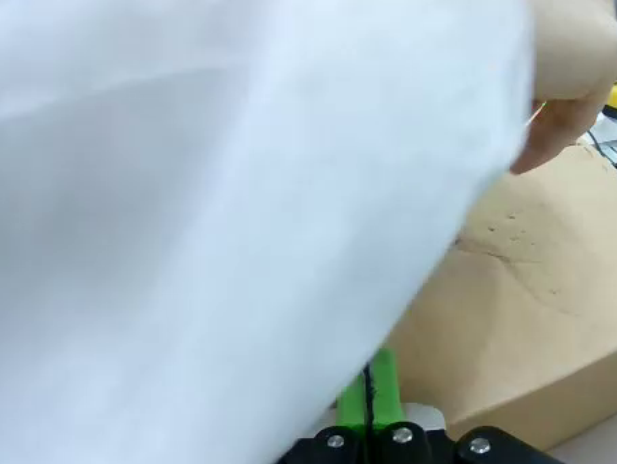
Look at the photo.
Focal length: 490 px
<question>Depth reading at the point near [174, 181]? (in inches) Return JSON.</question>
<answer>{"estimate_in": 3.0}</answer>
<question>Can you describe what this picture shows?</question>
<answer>A large piece of white material fills much of the view in front of a tan surface, with part of a hand at the upper right and a green and black gripper at the bottom.</answer>
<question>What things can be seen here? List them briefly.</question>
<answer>White sheet-like material, a hand, a tan surface, green and black gripper</answer>
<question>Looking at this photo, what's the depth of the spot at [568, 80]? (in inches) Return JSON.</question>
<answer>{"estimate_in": 5.6}</answer>
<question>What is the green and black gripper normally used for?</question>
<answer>Grasping and holding objects</answer>
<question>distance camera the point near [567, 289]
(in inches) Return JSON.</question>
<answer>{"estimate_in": 7.5}</answer>
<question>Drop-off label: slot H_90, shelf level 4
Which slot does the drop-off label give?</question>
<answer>The drop-off label gives slot H_90.</answer>
